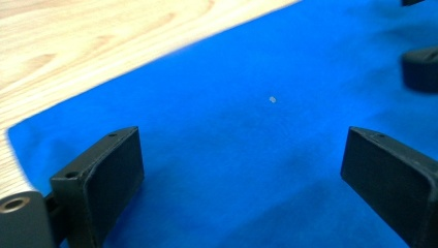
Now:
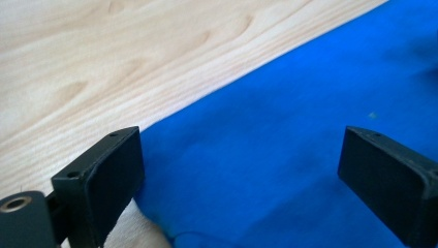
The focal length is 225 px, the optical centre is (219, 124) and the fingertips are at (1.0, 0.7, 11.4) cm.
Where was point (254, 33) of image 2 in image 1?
[214, 15]
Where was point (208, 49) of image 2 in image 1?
[171, 27]
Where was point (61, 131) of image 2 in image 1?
[28, 95]
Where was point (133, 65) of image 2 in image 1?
[100, 40]
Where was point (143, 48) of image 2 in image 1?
[110, 26]
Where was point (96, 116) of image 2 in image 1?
[63, 82]
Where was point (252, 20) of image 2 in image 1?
[214, 3]
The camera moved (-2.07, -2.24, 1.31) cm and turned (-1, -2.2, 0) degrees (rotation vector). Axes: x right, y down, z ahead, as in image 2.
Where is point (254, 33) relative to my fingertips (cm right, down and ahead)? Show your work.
In image 1: (214, 15)
Lens distortion: small
With the camera's turn undone = (214, 15) rotated by (1, 2.2, 0) degrees = (223, 10)
Shift in x = 223 - 254 = -31 px
Pixels from centre = 223 - 219 = 4 px
Depth = (focal length · move right - pixels from centre · move ahead) / shift = (225 · (-2.07) - 4 · 1.31) / (-31) = (-465.75 - 5.24) / (-31) = -470.99 / (-31) = 15.2 cm
Right of the camera = (x - centre x) · depth / focal length = (254 - 219) · 15.2 / 225 = 2.4 cm
Down from the camera = (y - centre y) · depth / focal length = (33 - 124) · 15.2 / 225 = -6.1 cm
From the fingertips = (right, down, depth) - fingertips = (2.4, -6.1, 15.2) - (1.0, 0.7, 11.4) = (1.4, -6.8, 3.8) cm
Between the fingers? no
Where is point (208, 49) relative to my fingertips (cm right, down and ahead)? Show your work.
In image 1: (171, 27)
Lens distortion: small
With the camera's turn undone = (171, 27) rotated by (1, 2.2, 0) degrees = (180, 23)
Shift in x = 180 - 208 = -28 px
Pixels from centre = 180 - 219 = -39 px
Depth = (focal length · move right - pixels from centre · move ahead) / shift = (225 · (-2.07) - (-39) · 1.31) / (-28) = (-465.75 - (-51.09)) / (-28) = -414.66 / (-28) = 14.8 cm
Right of the camera = (x - centre x) · depth / focal length = (208 - 219) · 14.8 / 225 = -0.7 cm
Down from the camera = (y - centre y) · depth / focal length = (49 - 124) · 14.8 / 225 = -4.9 cm
From the fingertips = (right, down, depth) - fingertips = (-0.7, -4.9, 14.8) - (1.0, 0.7, 11.4) = (-1.7, -5.6, 3.4) cm
Between the fingers? no
